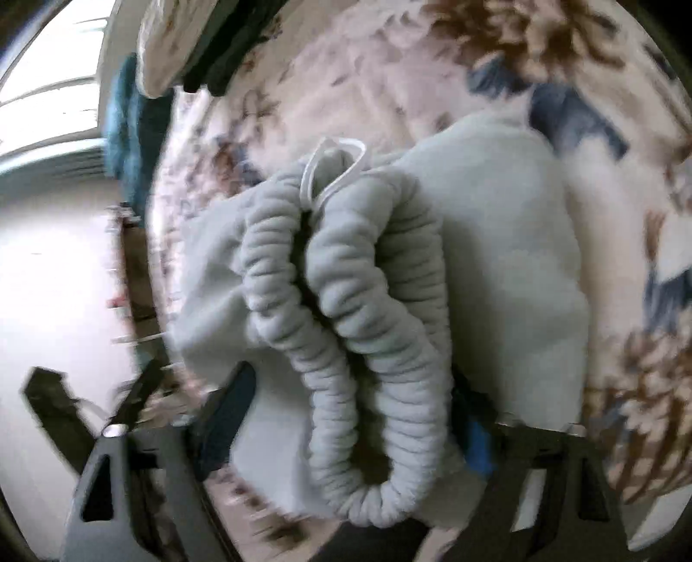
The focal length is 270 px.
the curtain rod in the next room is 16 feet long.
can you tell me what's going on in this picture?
a gripper is reaching over a pale grey-green piece of clothing with a gathered elastic waistband, lying on a floral-patterned cloth.
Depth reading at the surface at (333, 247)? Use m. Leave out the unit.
0.068
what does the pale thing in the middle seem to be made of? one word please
fabric
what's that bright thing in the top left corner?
a window with light coming in
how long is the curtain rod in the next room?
the curtain rod in the next room is 16 feet long.
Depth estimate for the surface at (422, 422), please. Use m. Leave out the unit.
0.075
